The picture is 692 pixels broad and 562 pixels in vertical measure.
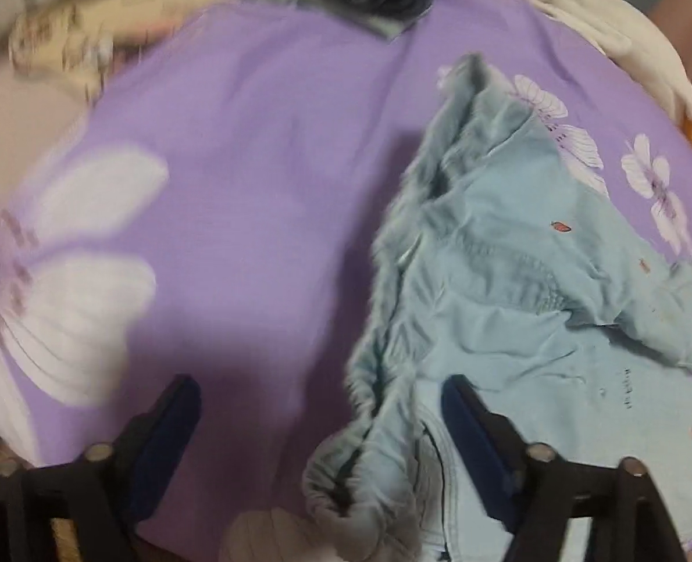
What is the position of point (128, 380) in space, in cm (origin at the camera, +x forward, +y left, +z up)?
(11.7, 8.4, -3.9)

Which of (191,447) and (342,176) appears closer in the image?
(191,447)

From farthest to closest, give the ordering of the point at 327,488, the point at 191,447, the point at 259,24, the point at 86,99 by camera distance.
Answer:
the point at 259,24, the point at 86,99, the point at 191,447, the point at 327,488

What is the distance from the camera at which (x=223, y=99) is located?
7.57 inches

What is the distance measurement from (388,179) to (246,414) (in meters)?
0.149

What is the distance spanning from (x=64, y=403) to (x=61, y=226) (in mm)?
85

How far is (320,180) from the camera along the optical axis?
0.187 metres

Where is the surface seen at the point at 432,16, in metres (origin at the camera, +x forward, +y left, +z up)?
(0.373, -0.122, 0.355)

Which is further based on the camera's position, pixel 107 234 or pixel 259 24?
pixel 259 24

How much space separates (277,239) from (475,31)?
1.537ft

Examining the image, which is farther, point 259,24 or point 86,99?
point 259,24

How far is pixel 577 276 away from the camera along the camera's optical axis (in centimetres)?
19.1

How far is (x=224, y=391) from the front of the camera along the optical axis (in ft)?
0.417

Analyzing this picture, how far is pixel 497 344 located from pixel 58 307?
210 millimetres

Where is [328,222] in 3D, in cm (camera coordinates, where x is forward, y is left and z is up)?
(17.7, 0.8, 2.9)

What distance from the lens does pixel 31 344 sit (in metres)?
0.107

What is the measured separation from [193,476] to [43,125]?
229 millimetres

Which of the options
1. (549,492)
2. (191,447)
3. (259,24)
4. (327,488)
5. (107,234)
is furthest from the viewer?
(259,24)

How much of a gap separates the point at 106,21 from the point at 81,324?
28.5 cm

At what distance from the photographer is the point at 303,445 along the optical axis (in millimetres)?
128

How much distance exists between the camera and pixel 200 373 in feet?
0.416

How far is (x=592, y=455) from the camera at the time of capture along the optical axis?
15.7cm

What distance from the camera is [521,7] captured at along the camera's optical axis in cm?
39.2
